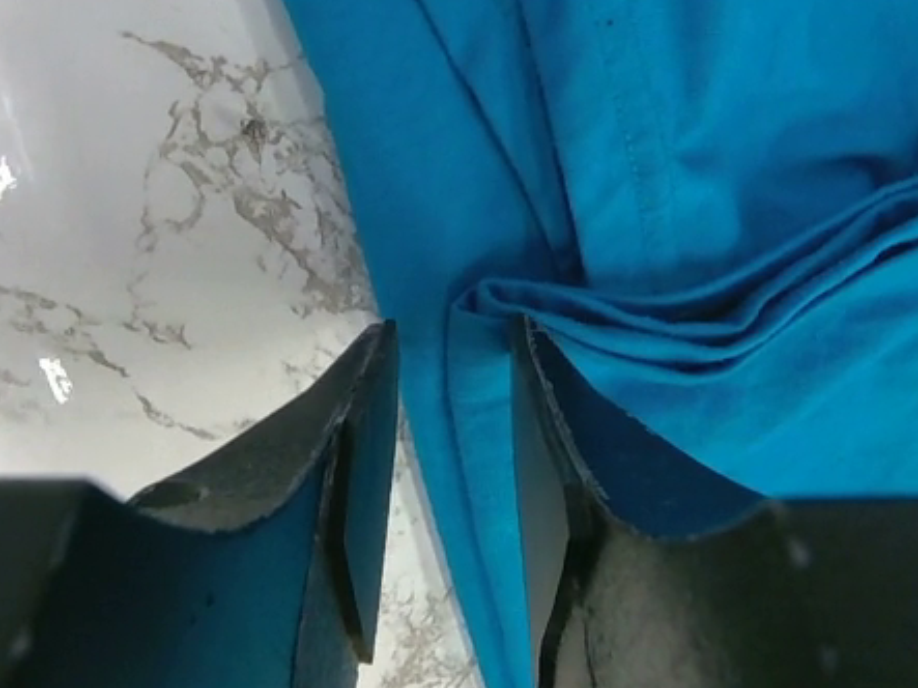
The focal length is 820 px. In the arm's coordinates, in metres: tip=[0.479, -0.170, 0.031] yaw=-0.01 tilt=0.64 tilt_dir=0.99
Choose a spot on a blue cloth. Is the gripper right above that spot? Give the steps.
Blue cloth: pixel (707, 42)
Spot straight below the gripper: (429, 315)
Error right in the picture ≈ 0.049 m
Error up in the picture ≈ 0.050 m
Picture right, in the arm's axes = (cos(yaw), sin(yaw)) = (cos(-0.01), sin(-0.01)) = (1.000, -0.010)
Picture up, in the arm's axes = (-sin(yaw), cos(yaw)) = (0.010, 1.000)
Move = error right * picture right + error up * picture up = 0.049 * (1.000, -0.010) + 0.050 * (0.010, 1.000) = (0.050, 0.050) m
Target = tip + move = (0.479, -0.170) + (0.050, 0.050) = (0.529, -0.120) m
Length of the move = sqrt(0.050^2 + 0.050^2) = 0.071 m
Lined up (within 0.02 m)? 0.071 >= 0.02, so no
